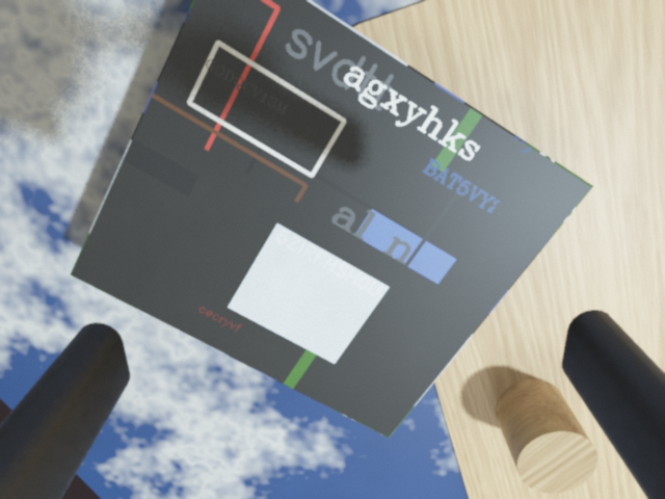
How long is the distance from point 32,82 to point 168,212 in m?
0.084

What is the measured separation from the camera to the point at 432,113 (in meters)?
0.193

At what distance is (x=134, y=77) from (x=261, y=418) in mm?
181

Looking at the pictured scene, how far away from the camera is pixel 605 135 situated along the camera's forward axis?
0.219 m

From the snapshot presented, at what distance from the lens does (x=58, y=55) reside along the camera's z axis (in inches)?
8.51

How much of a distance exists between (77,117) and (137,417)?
160mm

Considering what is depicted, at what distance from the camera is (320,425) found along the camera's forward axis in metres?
0.281

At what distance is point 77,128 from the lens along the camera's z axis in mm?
227

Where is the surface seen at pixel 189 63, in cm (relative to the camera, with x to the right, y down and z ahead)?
(-5.2, -6.8, 18.9)

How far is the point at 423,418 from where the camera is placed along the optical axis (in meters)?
0.278

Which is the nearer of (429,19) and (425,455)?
(429,19)

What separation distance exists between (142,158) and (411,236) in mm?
111

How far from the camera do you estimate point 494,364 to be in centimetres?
26.2

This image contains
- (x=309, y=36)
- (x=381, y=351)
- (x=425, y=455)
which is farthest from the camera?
(x=425, y=455)

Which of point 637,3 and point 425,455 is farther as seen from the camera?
point 425,455

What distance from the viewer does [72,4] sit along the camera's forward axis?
20.9 centimetres

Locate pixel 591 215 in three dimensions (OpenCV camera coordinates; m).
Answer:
(0.116, -0.015, 0.232)

